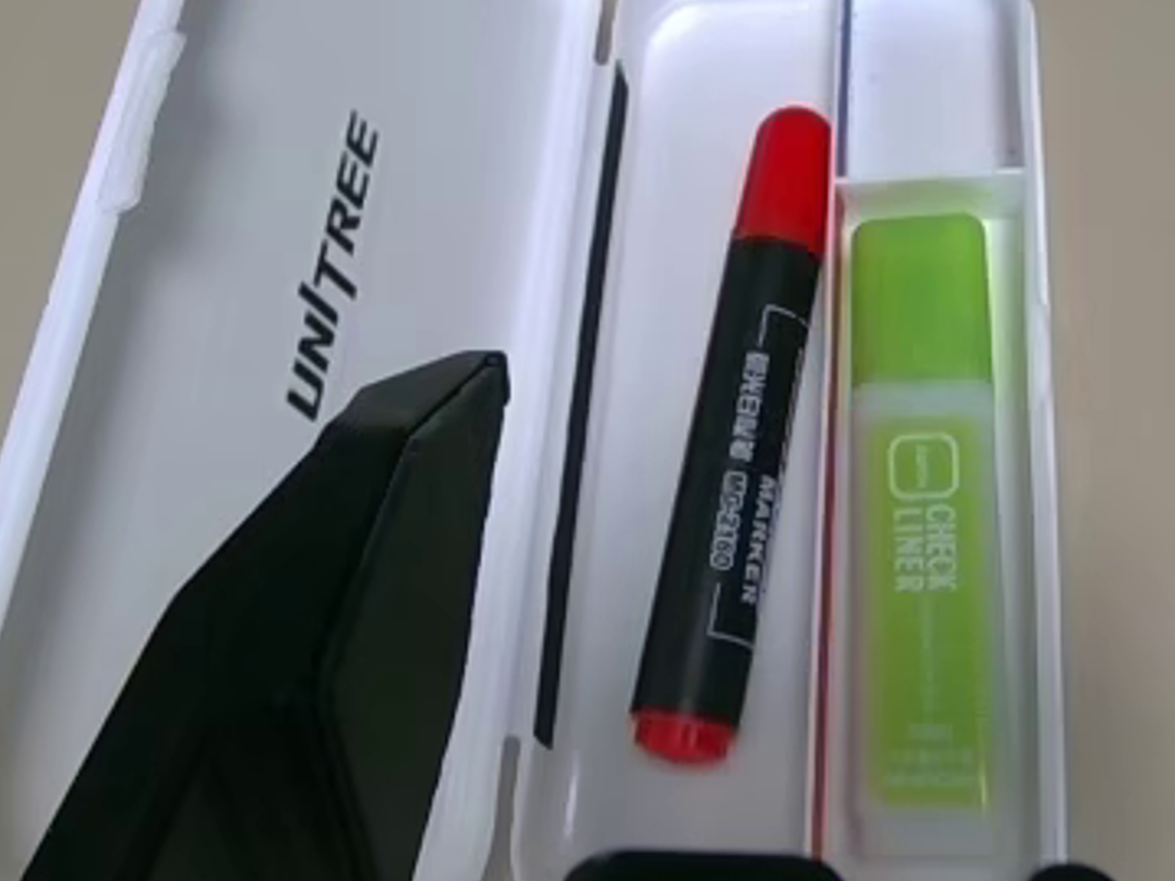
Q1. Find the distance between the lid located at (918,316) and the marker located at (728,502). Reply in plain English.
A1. Roughly 4.9 centimetres.

